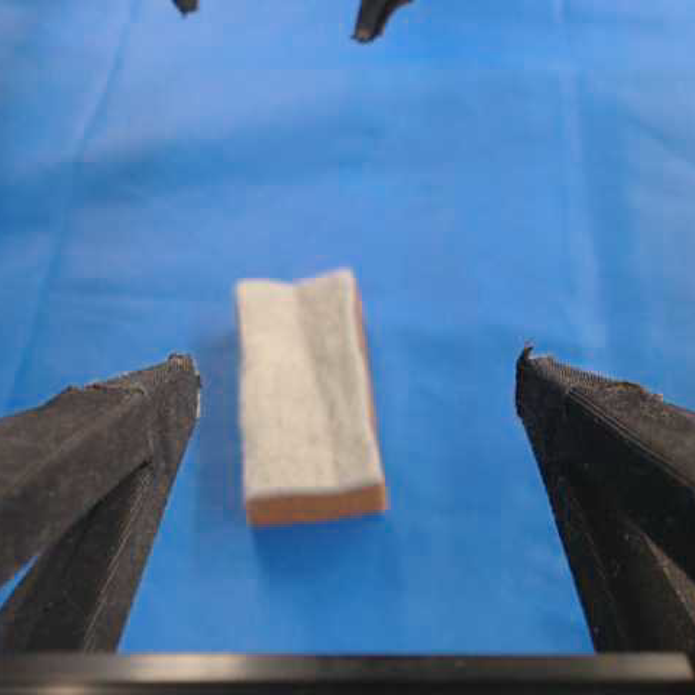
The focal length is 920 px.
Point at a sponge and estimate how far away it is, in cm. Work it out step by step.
Pixel: (307, 396)
Edge pixels: (291, 283), (317, 521)
Apparent span = sqrt((317 - 291)^2 + (521 - 283)^2) = 239 px
Real span ≈ 10.3 cm
Distance from the camera = focal length * real span / apparent span = 920 * 10.3 / 239 = 39.6 cm
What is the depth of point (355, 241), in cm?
44.5
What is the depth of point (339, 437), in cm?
35.3
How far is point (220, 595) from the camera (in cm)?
35.3
